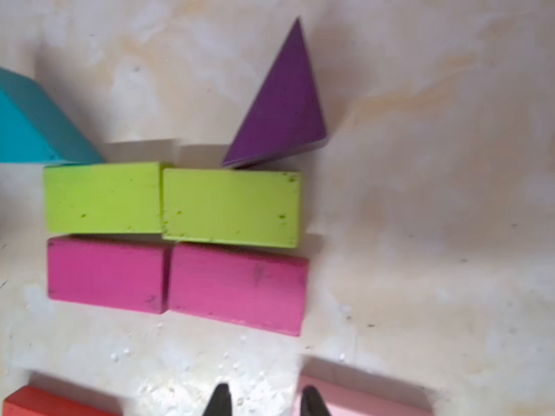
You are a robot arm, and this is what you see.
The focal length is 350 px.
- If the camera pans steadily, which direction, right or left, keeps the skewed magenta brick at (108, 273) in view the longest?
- left
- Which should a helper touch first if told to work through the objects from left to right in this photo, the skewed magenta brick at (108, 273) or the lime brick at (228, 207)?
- the skewed magenta brick
